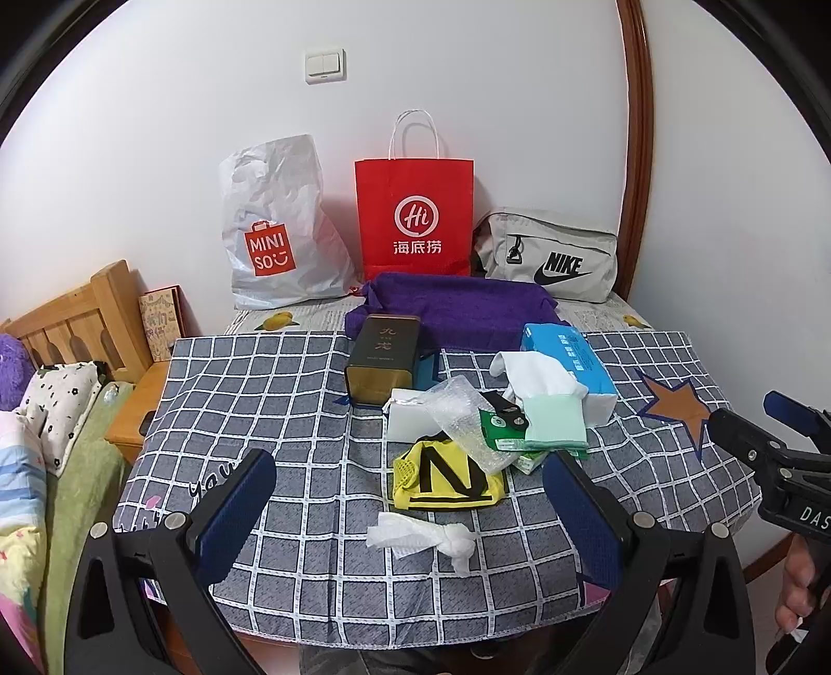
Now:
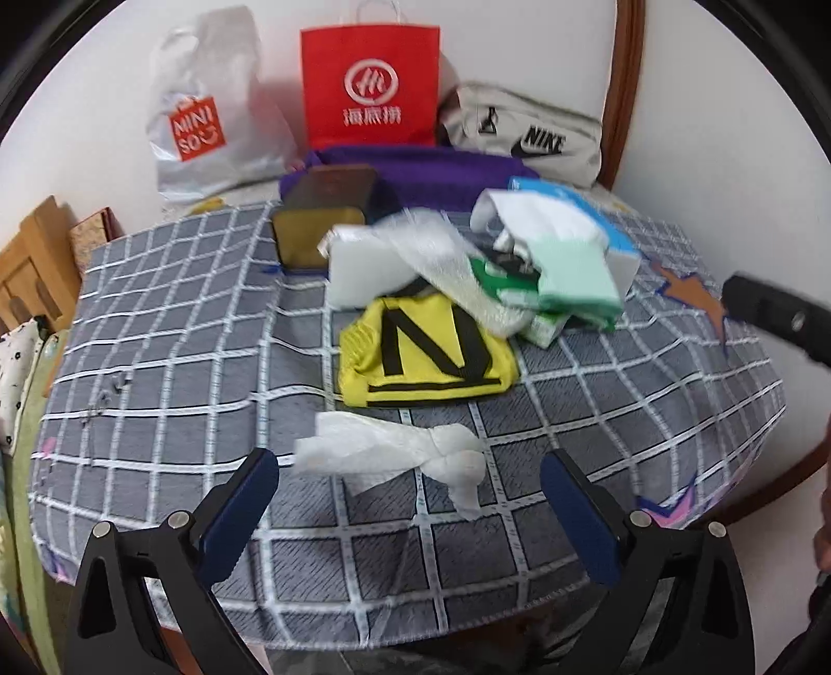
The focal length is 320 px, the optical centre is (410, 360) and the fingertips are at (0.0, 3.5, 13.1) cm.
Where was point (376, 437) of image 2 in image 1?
[412, 529]
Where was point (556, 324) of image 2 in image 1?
[536, 459]
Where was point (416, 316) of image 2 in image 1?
[443, 452]
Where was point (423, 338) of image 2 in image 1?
[446, 468]
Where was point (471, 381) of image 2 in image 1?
[473, 497]
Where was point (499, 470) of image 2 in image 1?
[485, 551]
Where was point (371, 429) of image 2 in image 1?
[410, 524]
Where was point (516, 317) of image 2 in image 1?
[505, 459]
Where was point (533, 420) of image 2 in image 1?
[512, 522]
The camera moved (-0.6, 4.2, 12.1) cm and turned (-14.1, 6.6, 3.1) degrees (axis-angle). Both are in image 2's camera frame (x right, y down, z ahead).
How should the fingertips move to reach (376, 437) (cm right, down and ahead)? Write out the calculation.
Match in image 1: (412, 529)
Lens distortion: too large to triangulate
Depth ≈ 15.1 cm
Right of the camera = (x − centre x) × depth ÷ focal length = (376 − 410) × 15.1 ÷ 320 = -1.6 cm
Down from the camera = (y − centre y) × depth ÷ focal length = (437 − 360) × 15.1 ÷ 320 = 3.6 cm
From the fingertips = (right, down, depth) − fingertips = (-1.6, 3.6, 15.1) − (0.0, 3.5, 13.1) = (-1.6, 0.1, 2.0) cm
If I closed now, would that point be between the fingertips? no
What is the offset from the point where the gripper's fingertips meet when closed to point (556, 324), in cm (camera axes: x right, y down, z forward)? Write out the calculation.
Match in image 1: (536, 459)
Lens distortion: small
Without the rotation = (536, 459) rotated by (14.1, -6.6, -3.1) degrees = (494, 370)
Parallax in x = 494 − 556 = -62 px
Pixels from centre = 494 − 410 = 84 px
Depth = (focal length × move right − pixels from centre × move ahead) ÷ parallax = (320 × (-0.6) − 84 × 12.1) ÷ (-62) = (-192 − 1016.4) ÷ (-62) = -1208.4 ÷ (-62) = 19.5 cm
Right of the camera ≈ 9.7 cm
Down from the camera ≈ -2.4 cm
From the fingertips = (right, down, depth) − fingertips = (9.7, -2.4, 19.5) − (0.0, 3.5, 13.1) = (9.7, -5.9, 6.4) cm
If I closed now, would that point be between the fingertips? no
